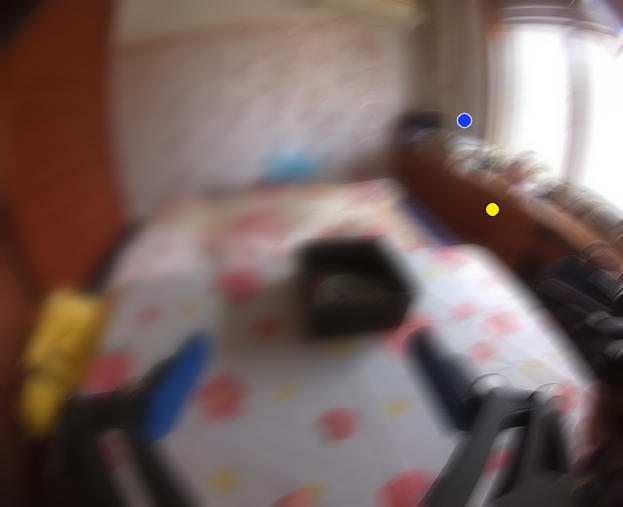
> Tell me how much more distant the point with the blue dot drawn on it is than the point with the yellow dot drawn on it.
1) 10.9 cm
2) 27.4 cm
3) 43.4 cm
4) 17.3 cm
3)
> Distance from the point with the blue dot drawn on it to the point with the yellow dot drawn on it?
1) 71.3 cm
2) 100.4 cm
2)
